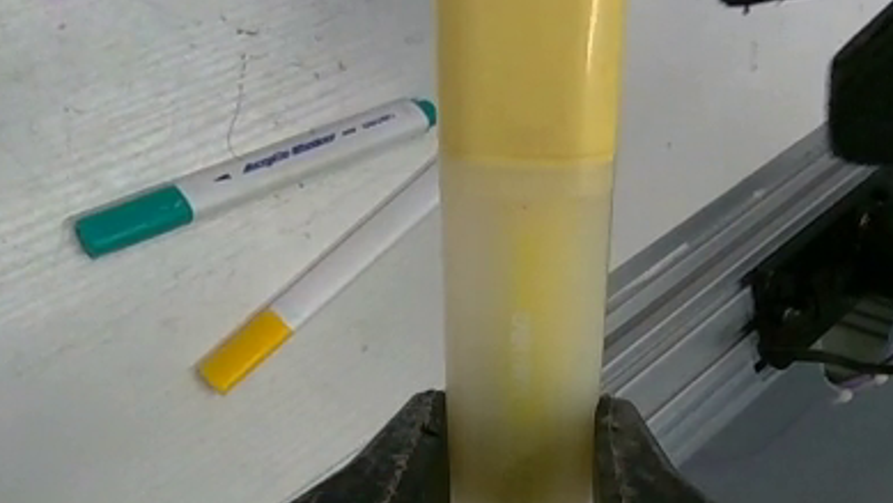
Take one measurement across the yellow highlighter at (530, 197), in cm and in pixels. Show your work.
Actual span ≈ 2.2 cm
Edges: (441, 197), (611, 197)
Apparent span = 611 - 441 = 170 px
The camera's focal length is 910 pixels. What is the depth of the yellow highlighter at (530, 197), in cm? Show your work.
Distance = focal length * actual span / apparent span = 910 * 2.2 / 170 = 11.8 cm
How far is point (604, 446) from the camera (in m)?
0.120
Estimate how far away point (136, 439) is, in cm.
28.7
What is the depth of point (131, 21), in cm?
25.2
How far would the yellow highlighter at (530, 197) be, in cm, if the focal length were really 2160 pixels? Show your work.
Distance = focal length * actual span / apparent span = 2160 * 2.2 / 170 = 28.0 cm
